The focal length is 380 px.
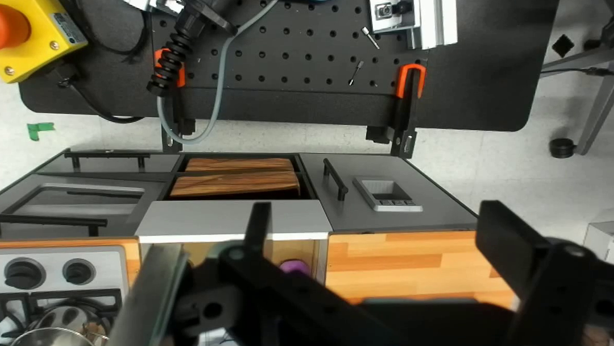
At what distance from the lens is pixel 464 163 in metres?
1.399

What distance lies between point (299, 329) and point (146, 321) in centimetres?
3.4

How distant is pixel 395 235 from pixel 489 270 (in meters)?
0.221

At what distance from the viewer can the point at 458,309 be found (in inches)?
3.72

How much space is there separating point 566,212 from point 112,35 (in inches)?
67.37

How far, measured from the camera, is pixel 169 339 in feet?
0.277

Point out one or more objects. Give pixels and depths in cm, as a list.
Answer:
- countertop (402,260): 71.1 cm

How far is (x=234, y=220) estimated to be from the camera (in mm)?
726

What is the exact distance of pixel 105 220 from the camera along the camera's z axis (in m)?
0.710

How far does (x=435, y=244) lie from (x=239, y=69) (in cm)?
48.1

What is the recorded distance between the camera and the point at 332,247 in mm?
687

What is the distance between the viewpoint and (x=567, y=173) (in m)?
1.476

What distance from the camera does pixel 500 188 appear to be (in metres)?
1.454

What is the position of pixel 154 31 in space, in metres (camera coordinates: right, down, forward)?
(-0.177, -0.164, 0.444)

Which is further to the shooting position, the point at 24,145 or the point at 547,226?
the point at 547,226

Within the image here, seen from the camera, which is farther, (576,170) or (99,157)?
(576,170)

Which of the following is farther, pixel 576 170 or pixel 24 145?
pixel 576 170

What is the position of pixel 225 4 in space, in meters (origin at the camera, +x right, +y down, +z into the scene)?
(-0.092, -0.190, 0.432)
